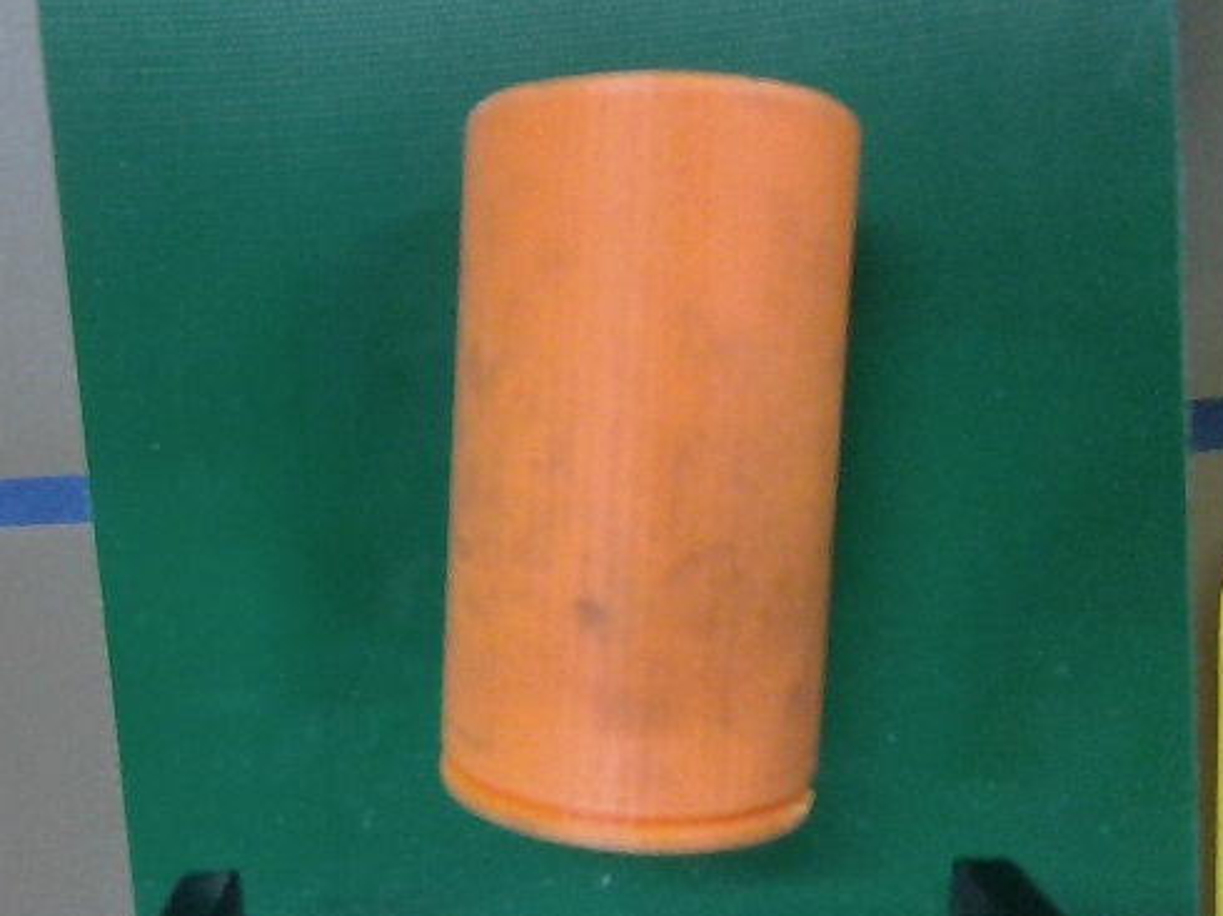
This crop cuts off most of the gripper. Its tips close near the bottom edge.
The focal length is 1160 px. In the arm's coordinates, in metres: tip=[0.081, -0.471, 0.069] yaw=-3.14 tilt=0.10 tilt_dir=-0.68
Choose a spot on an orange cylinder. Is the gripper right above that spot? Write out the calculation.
Orange cylinder: pixel (657, 223)
Going straight down, the gripper lands at: (589, 881)
Gap right in the image ~ 0.009 m
Gap up in the image ~ 0.086 m
Image right, in the arm's axes = (cos(yaw), sin(yaw)) = (cos(-3.14), sin(-3.14)) = (-1.000, -0.002)
Image up, in the arm's axes = (-sin(yaw), cos(yaw)) = (0.002, -1.000)
Move = gap right * image right + gap up * image up = 0.009 * (-1.000, -0.002) + 0.086 * (0.002, -1.000) = (-0.009, -0.086) m
Target = tip + move = (0.081, -0.471) + (-0.009, -0.086) = (0.072, -0.557) m
Distance to move = sqrt((-0.009)**2 + (-0.086)**2) = 0.086 m
Lined up (within 0.02 m)? 0.086 >= 0.02, so no
